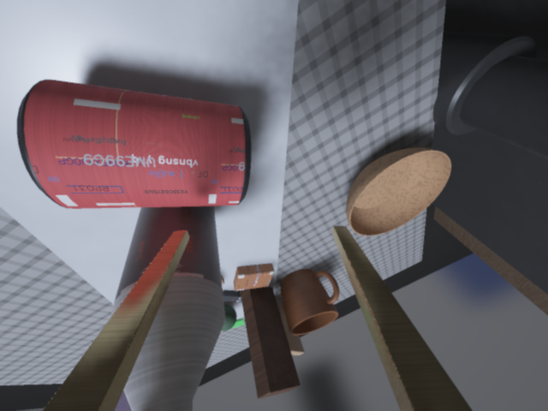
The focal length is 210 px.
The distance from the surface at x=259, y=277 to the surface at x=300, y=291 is 8 centimeters.
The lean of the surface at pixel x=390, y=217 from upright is 28°.
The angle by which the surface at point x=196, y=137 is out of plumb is 47°.
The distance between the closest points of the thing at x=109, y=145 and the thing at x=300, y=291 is 24 centimeters.
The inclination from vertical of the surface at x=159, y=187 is 86°.
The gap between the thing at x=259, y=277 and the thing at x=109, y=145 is 17 centimeters.
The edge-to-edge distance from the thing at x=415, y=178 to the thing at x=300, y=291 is 10 centimeters.
